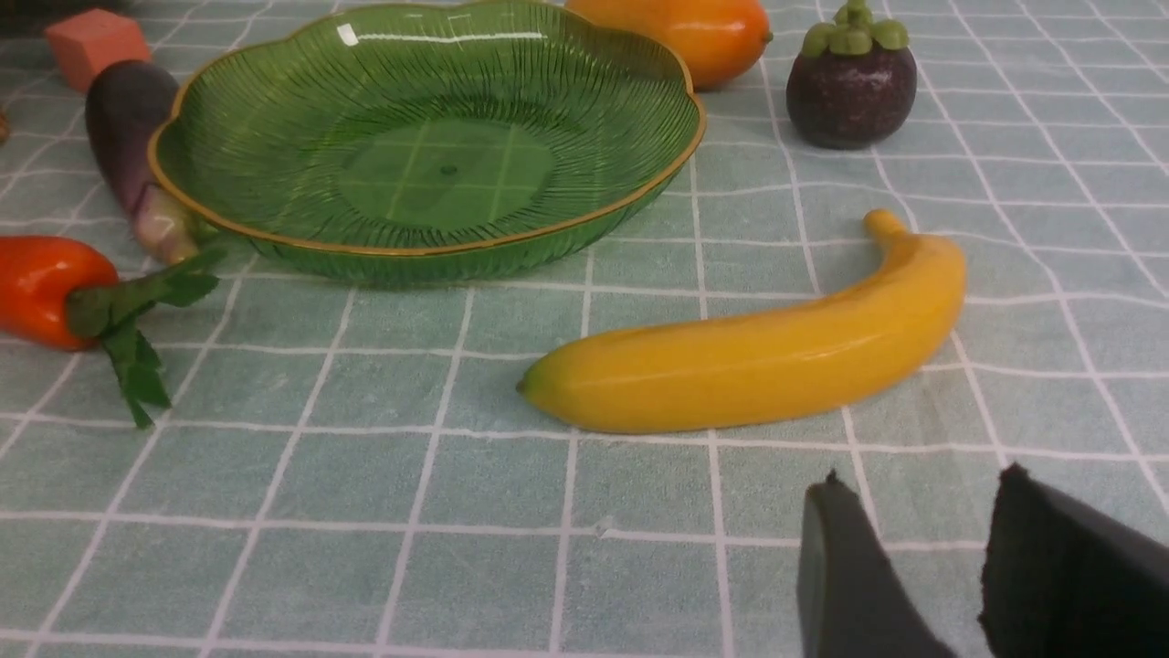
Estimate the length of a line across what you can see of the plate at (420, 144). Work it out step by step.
Real size ≈ 23.7 cm
Edge pixels: (149, 154), (703, 132)
Size in pixels = √((703 − 149)² + (154 − 132)²) = 554 px
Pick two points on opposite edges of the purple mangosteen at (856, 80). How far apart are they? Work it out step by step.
Real size ≈ 6.1 cm
Edge pixels: (798, 54), (911, 105)
Size in pixels = √((911 − 798)² + (105 − 54)²) = 124 px
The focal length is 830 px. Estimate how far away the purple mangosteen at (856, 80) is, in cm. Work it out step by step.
Distance = focal length × real size ÷ size in pixels = 830 × 6.1 ÷ 124 = 40.8 cm
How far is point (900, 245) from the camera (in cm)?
33.2
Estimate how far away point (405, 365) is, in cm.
31.3
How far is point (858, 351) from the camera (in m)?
0.275
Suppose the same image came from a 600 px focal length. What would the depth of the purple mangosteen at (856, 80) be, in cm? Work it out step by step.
Distance = focal length × real size ÷ size in pixels = 600 × 6.1 ÷ 124 = 29.5 cm
